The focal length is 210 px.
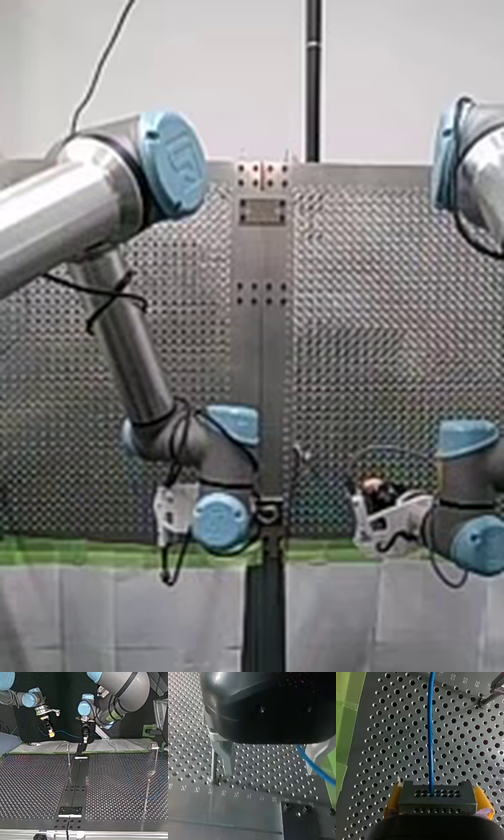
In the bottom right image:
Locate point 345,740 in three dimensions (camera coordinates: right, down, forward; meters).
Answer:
(-0.123, -0.025, 0.362)

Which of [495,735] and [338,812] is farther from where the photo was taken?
[338,812]

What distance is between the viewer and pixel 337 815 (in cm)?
37.8

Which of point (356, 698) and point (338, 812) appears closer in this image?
point (356, 698)

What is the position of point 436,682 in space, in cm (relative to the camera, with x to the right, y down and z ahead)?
(2.6, -11.7, 33.8)

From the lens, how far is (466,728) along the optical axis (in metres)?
0.342

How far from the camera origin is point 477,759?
13.61 inches

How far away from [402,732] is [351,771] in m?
0.109

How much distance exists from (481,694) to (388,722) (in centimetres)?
15.6

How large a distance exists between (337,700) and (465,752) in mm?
224

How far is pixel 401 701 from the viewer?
0.348 m

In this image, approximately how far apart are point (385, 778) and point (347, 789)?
0.068 meters

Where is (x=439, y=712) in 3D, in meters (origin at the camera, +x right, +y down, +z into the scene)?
(0.031, -0.071, 0.343)

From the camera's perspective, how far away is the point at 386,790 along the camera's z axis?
36.6cm

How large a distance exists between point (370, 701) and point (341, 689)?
50 mm

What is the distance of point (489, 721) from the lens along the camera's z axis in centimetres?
33.7

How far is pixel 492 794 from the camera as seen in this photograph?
0.355m

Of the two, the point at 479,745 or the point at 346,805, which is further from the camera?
the point at 346,805

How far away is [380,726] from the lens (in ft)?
1.161

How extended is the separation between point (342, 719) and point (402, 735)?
4.00 inches

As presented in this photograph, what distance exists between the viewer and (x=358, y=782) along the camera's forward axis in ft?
1.208
